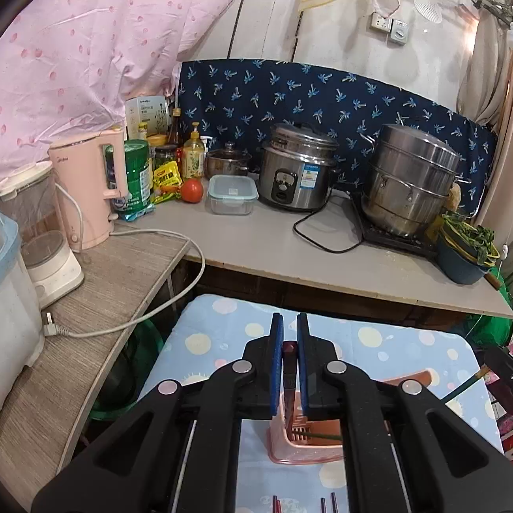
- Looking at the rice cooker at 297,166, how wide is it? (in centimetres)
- 23.1 cm
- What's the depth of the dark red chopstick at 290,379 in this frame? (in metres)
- 0.114 m
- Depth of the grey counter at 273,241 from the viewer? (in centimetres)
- 62.9 cm
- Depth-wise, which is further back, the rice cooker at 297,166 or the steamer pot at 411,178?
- the rice cooker
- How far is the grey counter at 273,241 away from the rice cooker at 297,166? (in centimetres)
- 24.4 cm
